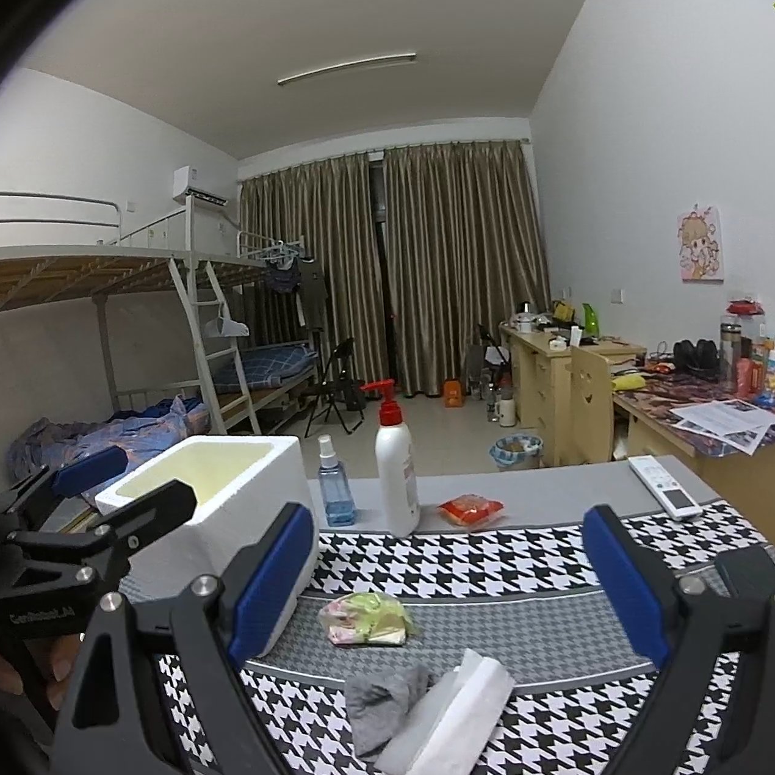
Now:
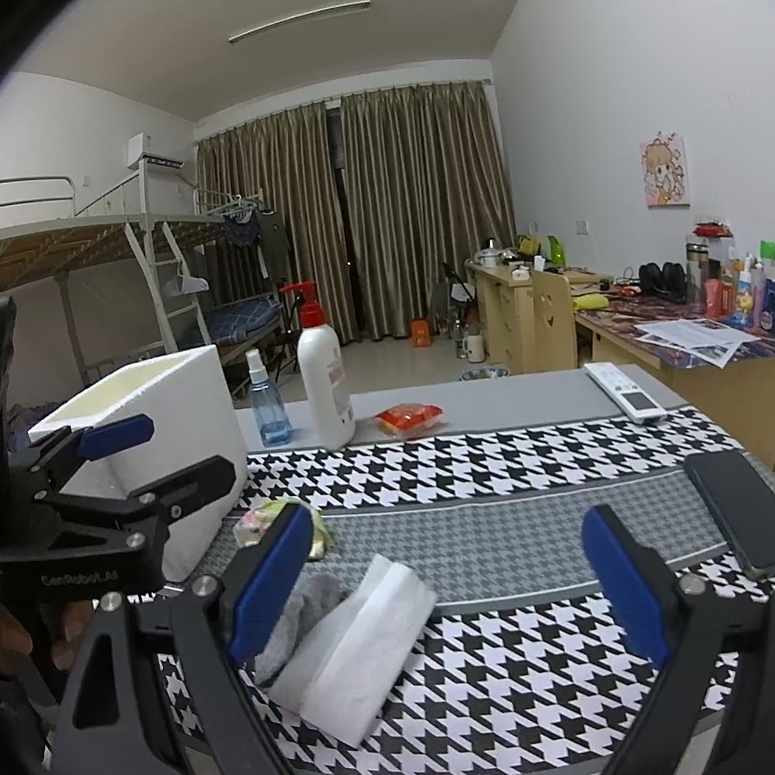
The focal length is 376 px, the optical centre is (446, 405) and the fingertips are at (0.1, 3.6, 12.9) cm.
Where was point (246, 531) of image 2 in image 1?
[331, 617]
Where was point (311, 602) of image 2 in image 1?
[411, 689]
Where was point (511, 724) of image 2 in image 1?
out of view
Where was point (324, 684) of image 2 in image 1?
[429, 756]
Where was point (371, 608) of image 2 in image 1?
[466, 695]
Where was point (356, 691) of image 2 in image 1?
[454, 759]
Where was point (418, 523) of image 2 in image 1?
[490, 614]
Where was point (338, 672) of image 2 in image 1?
[441, 746]
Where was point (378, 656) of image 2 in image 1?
[472, 731]
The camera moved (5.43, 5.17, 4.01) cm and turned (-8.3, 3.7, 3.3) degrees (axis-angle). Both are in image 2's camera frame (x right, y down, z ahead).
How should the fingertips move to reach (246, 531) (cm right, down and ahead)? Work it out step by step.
In image 1: (331, 617)
Lens distortion: too large to triangulate
Depth: about 27.2 cm
Right of the camera: about -16.9 cm
Down from the camera: about 10.7 cm
Offset = (right, down, depth) - fingertips = (-16.9, 10.7, 27.2) - (0.1, 3.6, 12.9) = (-17.0, 7.1, 14.3) cm
Would closing now pinch that exact spot? no
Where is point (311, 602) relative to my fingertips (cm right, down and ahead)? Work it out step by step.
In image 1: (411, 689)
Lens distortion: too large to triangulate
Depth: about 19.7 cm
Right of the camera: about -8.3 cm
Down from the camera: about 12.1 cm
Offset = (right, down, depth) - fingertips = (-8.3, 12.1, 19.7) - (0.1, 3.6, 12.9) = (-8.4, 8.5, 6.8) cm
Would closing now pinch that exact spot? no
